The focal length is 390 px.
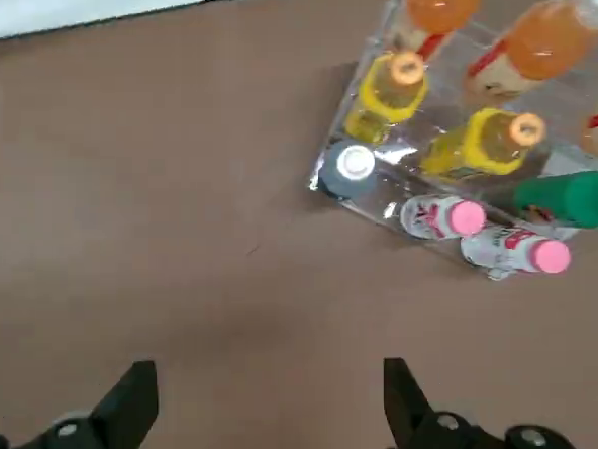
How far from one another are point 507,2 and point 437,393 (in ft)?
2.158

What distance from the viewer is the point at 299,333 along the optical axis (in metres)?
0.661

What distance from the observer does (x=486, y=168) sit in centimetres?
39.9

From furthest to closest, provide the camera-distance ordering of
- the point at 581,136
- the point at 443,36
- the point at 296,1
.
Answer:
1. the point at 296,1
2. the point at 581,136
3. the point at 443,36

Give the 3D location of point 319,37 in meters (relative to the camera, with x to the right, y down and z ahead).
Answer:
(0.034, -0.308, 0.644)

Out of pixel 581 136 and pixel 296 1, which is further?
pixel 296 1

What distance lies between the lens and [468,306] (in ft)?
2.151

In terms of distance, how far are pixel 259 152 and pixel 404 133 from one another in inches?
9.23

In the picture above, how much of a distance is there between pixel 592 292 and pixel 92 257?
0.845 metres

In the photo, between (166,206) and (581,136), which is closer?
(581,136)

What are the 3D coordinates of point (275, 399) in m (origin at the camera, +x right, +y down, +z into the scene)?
(-0.041, 0.299, 0.665)

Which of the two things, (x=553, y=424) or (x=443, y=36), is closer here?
(x=443, y=36)

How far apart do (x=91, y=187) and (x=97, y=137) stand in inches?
3.39

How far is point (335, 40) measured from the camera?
64.4 centimetres

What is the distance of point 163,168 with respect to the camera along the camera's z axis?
0.656m

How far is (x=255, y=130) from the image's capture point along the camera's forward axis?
651 millimetres

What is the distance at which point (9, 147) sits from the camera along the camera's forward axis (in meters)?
0.658

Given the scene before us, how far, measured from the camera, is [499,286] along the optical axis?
0.654 meters

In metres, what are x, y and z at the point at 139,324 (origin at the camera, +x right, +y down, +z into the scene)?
(-0.272, 0.170, 0.664)

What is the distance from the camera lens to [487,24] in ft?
2.096

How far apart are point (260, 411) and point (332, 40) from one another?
0.634m

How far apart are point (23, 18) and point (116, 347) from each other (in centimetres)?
57.7

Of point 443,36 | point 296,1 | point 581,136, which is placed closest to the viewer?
point 443,36
